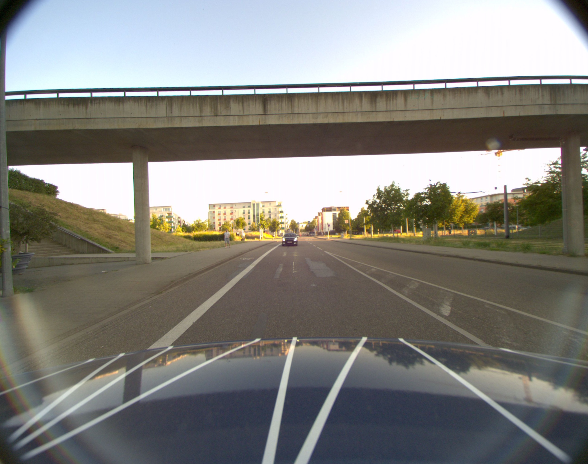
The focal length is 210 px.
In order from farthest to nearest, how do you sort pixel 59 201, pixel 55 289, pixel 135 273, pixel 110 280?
pixel 59 201
pixel 135 273
pixel 110 280
pixel 55 289

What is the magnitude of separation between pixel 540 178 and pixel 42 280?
4099cm

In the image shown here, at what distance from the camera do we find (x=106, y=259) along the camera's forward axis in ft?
37.2

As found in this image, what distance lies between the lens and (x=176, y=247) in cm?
1904

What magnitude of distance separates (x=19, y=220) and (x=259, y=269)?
30.5ft

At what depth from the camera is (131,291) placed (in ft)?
18.9

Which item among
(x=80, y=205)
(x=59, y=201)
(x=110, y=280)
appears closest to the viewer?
(x=110, y=280)

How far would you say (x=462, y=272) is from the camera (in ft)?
25.9

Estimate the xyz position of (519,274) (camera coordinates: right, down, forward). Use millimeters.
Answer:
(8168, 1453, 7517)

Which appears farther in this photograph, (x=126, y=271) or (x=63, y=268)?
(x=63, y=268)

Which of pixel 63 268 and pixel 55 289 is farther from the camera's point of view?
pixel 63 268

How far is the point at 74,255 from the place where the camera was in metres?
14.0

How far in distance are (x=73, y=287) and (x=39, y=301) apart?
49.6 inches

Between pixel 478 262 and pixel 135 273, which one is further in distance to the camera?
pixel 478 262

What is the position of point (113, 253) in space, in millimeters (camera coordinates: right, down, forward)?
(-12903, 1382, 14714)

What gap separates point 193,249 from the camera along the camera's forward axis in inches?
683

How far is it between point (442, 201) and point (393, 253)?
913 cm

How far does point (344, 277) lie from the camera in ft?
24.0

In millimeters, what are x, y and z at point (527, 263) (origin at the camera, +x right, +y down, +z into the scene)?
(10200, 1270, 9074)

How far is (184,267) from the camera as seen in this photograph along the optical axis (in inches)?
366

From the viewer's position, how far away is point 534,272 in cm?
789

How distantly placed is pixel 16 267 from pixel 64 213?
18.6 m

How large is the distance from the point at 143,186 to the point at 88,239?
33.2ft
